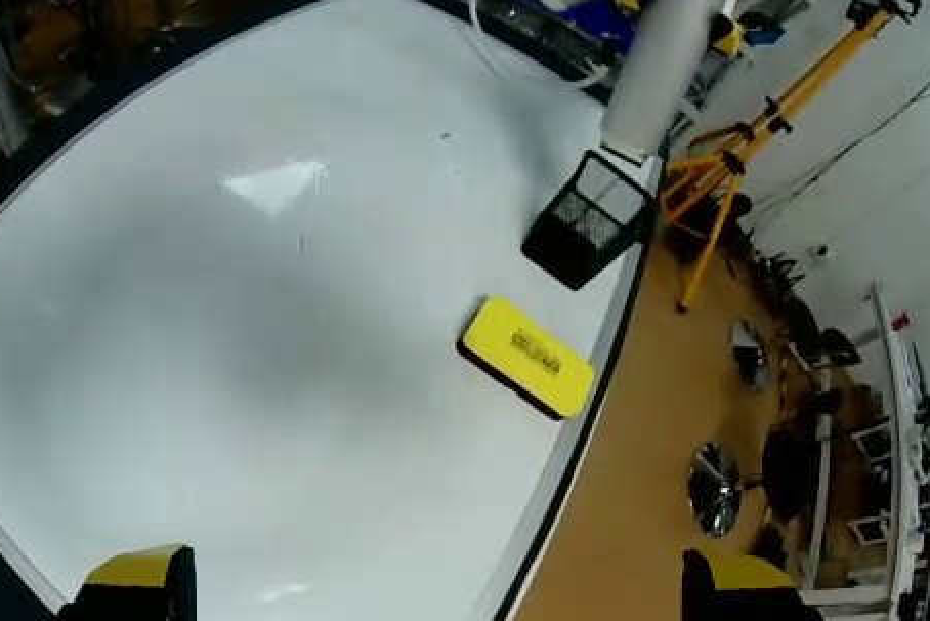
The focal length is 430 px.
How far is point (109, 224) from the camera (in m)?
0.278
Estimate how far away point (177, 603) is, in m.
0.078
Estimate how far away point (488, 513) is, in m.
0.302
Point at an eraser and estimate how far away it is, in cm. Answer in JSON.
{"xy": [529, 357], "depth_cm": 32.7}
